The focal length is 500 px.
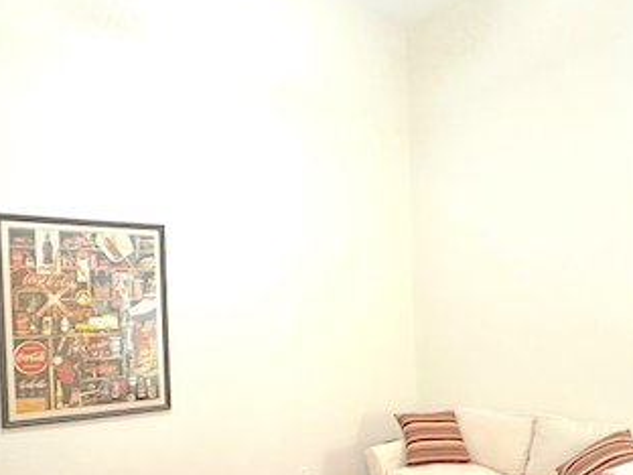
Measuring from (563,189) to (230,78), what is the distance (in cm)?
234

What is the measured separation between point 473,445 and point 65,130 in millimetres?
3339

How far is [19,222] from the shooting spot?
2.70 metres

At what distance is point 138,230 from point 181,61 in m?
1.16

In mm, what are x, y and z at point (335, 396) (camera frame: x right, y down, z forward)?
(136, 1284, 3794)

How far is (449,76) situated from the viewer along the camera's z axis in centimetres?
439

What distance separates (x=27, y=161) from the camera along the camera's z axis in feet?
9.22

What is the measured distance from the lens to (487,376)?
3.78 m

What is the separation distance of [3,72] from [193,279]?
156 cm

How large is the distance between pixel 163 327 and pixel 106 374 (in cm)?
46

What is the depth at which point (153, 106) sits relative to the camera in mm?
3299

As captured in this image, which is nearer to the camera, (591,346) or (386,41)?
(591,346)

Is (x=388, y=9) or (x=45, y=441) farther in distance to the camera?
(x=388, y=9)

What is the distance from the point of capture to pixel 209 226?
340 cm

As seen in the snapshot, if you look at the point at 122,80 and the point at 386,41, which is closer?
the point at 122,80

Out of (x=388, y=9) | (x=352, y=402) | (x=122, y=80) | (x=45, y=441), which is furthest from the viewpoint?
(x=388, y=9)

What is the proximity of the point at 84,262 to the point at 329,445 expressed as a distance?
225cm

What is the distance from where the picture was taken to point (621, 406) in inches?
120

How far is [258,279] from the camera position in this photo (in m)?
3.57

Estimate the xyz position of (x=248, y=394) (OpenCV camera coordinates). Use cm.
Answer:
(-50, 114, 336)

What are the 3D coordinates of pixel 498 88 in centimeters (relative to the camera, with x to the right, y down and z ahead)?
(127, -100, 403)

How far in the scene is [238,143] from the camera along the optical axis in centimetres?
364

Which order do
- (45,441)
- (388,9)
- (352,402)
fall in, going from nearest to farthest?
(45,441) → (352,402) → (388,9)
